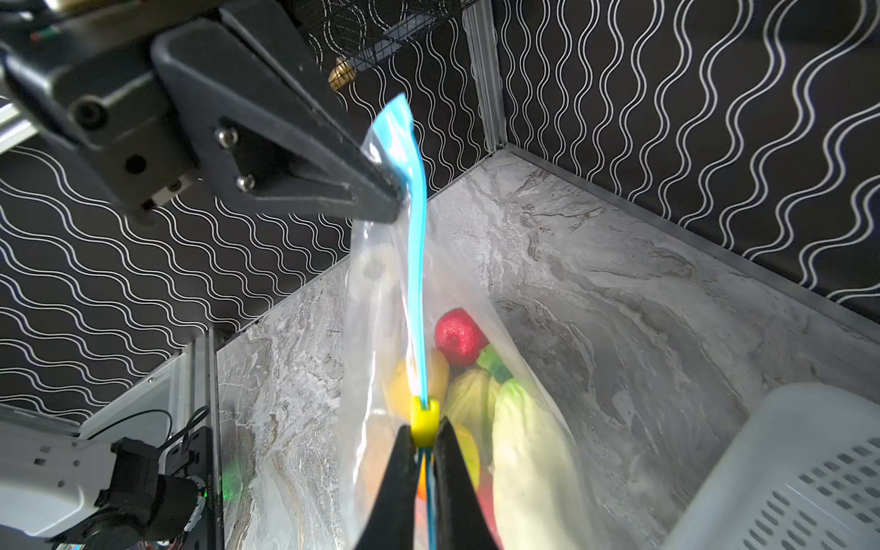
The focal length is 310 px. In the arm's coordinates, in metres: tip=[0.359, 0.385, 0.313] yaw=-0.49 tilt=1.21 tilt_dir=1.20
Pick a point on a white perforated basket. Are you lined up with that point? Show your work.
White perforated basket: at (789, 491)
Going straight down, the gripper lands at: (421, 441)
Offset right in the image: about 0.236 m
Offset up in the image: about 0.010 m (as if seen from straight overhead; perspective puts the point's pixel below the landing spot)
Image right, in the arm's axes = (cos(yaw), sin(yaw)) = (cos(-0.49), sin(-0.49)) = (0.882, -0.471)
Image up, in the arm's axes = (-sin(yaw), cos(yaw)) = (0.471, 0.882)
Move = offset right * image right + offset up * image up = 0.236 * (0.882, -0.471) + 0.010 * (0.471, 0.882) = (0.213, -0.102) m
New position = tip + move = (0.359, 0.385) + (0.213, -0.102) = (0.572, 0.283) m
Distance to move = sqrt(0.213^2 + (-0.102)^2) = 0.236 m
Lined up (within 0.02 m)? 0.236 >= 0.02, so no
